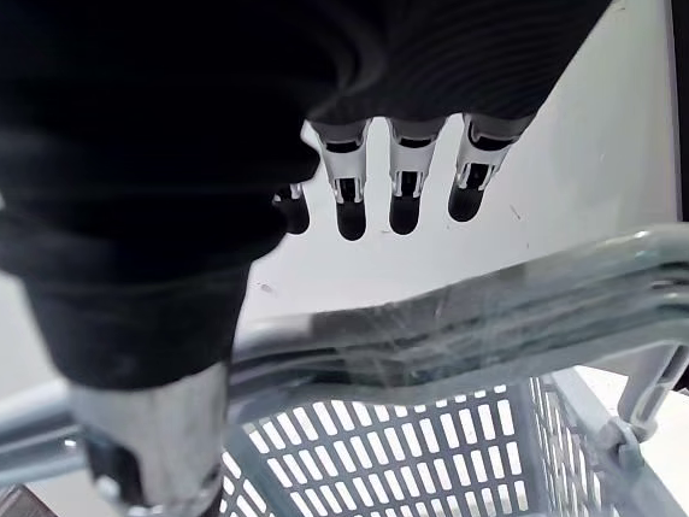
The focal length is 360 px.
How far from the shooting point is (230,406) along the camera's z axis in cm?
11.3

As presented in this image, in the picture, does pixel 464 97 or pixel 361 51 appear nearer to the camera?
pixel 361 51

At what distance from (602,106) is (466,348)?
0.61 m

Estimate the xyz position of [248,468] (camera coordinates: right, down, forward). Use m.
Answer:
(-0.079, 0.174, 0.291)

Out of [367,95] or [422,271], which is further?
[422,271]

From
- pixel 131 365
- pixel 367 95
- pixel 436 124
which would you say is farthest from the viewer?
pixel 436 124

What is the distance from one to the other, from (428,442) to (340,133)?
0.26 m

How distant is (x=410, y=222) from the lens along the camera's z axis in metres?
0.19

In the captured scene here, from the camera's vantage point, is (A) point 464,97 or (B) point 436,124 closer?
(A) point 464,97

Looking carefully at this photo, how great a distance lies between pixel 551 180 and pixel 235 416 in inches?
23.68

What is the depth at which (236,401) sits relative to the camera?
113mm

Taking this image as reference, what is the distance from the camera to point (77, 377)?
6.2cm

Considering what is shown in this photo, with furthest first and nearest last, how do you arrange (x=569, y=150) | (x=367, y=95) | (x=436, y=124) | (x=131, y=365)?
(x=569, y=150)
(x=436, y=124)
(x=367, y=95)
(x=131, y=365)

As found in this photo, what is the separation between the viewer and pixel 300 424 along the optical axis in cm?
28.5

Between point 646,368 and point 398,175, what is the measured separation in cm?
12.6

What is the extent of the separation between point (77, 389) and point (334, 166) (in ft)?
0.41

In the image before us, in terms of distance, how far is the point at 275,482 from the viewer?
0.988 feet

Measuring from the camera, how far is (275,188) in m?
0.06

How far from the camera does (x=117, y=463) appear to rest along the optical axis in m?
0.07

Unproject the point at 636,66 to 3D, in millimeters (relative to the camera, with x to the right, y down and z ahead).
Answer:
(417, -273, 534)

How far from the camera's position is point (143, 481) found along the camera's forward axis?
71 mm

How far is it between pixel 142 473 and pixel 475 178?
0.501ft

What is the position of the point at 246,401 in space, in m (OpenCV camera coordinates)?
(-0.031, 0.046, 0.114)
